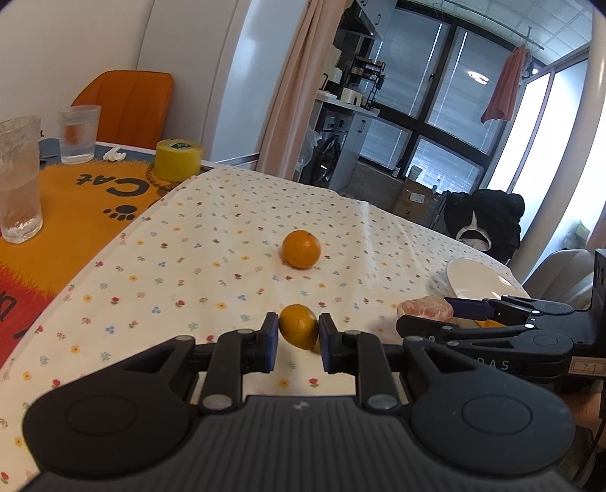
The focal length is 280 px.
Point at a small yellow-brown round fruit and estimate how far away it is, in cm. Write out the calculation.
Location: (297, 321)
Edges: (298, 304), (298, 347)
Size in pixels = 347 - 304 = 43 px
Real size: about 2.4 cm
Depth = focal length * real size / size in pixels = 280 * 2.4 / 43 = 15.6 cm
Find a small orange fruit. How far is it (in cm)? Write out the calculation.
Location: (302, 250)
Edges: (282, 249), (320, 249)
Size in pixels = 320 - 282 = 38 px
Real size: about 4.1 cm
Depth = focal length * real size / size in pixels = 280 * 4.1 / 38 = 30.2 cm
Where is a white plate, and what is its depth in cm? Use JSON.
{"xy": [470, 279], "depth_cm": 37.0}
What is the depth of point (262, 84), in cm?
92.1
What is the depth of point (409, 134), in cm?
249.4
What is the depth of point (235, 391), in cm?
6.5
